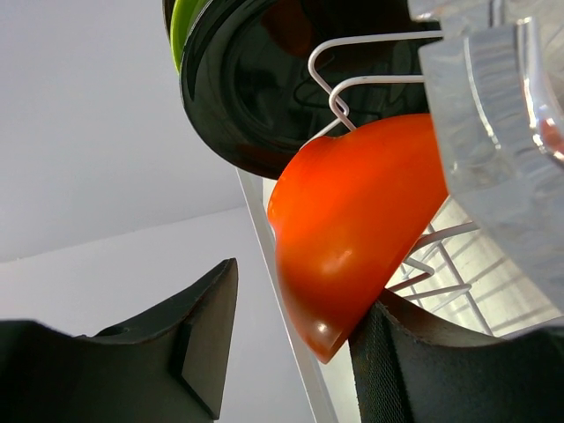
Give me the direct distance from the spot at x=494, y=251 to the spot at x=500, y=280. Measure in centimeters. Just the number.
1.7

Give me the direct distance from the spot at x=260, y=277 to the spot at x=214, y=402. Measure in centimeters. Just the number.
86.8

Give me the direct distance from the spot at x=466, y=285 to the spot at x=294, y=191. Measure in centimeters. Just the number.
15.2

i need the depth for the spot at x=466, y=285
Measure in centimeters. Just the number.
21.4

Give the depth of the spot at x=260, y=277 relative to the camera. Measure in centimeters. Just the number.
96.2

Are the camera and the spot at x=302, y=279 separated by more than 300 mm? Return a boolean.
False

